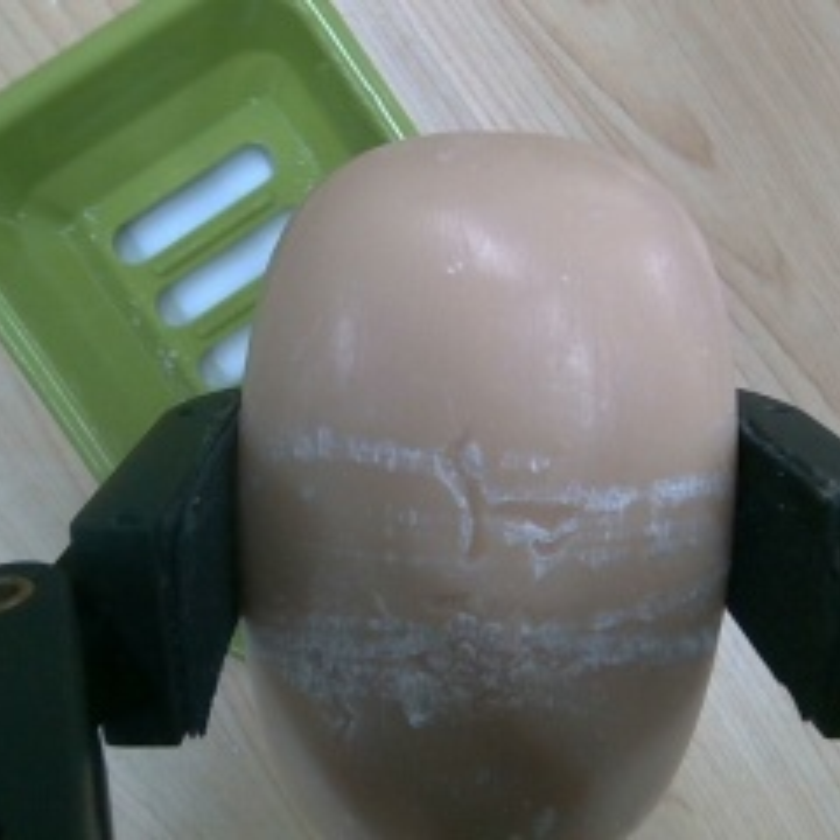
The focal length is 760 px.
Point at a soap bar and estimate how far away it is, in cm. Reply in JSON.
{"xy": [488, 428], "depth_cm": 7.0}
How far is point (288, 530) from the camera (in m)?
0.075
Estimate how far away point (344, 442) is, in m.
0.072
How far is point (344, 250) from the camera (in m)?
0.075
